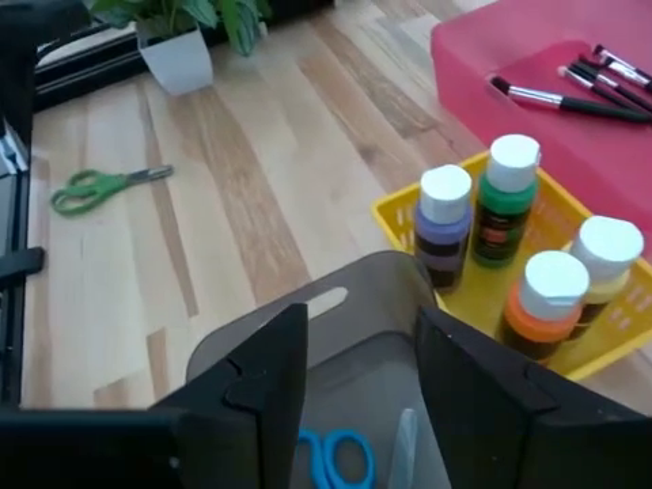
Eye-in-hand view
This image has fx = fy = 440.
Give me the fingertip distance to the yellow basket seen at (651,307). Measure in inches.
8.6
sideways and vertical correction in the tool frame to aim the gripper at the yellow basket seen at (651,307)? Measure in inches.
right: 6.8, down: 2.4
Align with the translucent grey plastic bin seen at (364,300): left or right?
right
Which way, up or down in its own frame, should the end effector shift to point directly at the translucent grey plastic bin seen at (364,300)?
down
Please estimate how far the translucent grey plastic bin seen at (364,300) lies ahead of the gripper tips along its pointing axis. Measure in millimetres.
149
